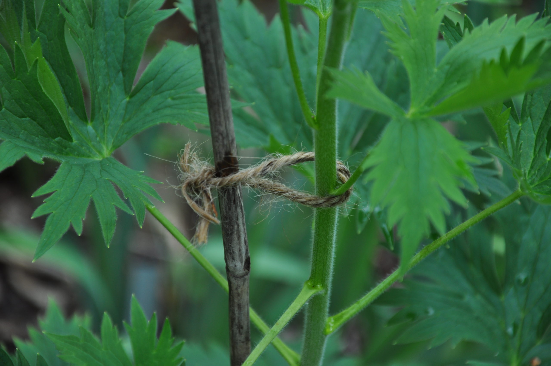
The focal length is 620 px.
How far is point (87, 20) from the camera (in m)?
0.302
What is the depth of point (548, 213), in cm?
36.4
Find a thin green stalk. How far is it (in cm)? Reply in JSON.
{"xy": [412, 263], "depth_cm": 27.7}
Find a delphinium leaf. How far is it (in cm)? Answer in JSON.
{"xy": [417, 178], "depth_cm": 21.3}
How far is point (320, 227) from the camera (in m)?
0.271
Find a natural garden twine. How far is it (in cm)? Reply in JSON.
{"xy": [248, 177], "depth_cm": 25.5}
